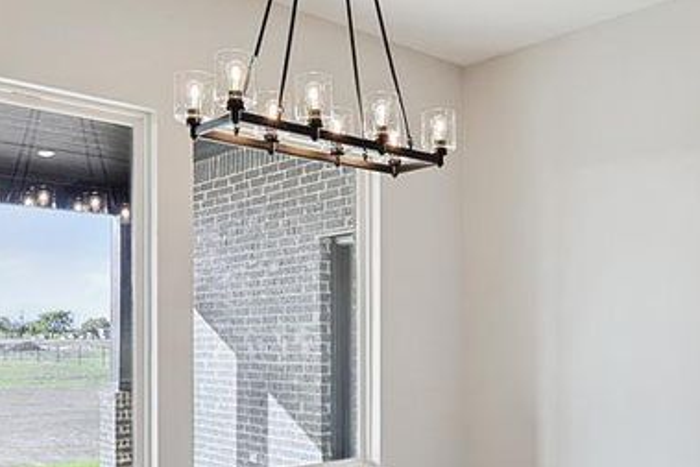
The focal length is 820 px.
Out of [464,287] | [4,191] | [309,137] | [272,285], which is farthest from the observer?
[464,287]

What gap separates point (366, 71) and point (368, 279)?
1142 mm

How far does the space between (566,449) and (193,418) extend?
2056 mm

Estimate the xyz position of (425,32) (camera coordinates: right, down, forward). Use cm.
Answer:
(42, -107, 468)

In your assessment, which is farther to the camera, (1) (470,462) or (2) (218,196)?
(1) (470,462)

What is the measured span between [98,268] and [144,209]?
0.33m

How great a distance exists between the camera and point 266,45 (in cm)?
424

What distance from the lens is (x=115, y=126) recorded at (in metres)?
3.78

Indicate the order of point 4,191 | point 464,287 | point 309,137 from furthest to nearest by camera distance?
point 464,287, point 4,191, point 309,137

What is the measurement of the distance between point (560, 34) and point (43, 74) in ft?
8.88

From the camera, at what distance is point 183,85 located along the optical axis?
2646 millimetres

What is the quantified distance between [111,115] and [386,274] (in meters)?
1.74

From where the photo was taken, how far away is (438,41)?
4817mm

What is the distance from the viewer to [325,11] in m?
4.41

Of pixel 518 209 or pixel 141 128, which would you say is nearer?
pixel 141 128

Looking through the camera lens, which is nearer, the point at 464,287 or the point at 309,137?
the point at 309,137

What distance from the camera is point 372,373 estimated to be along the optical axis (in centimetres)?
458

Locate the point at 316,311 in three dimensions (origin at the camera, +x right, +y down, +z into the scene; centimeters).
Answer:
(-18, 44, 453)

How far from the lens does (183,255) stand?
12.4 feet

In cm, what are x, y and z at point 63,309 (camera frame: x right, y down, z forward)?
(-123, 34, 357)

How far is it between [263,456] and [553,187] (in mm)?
2168

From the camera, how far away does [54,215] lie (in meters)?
3.62

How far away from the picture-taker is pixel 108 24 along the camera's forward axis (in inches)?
145
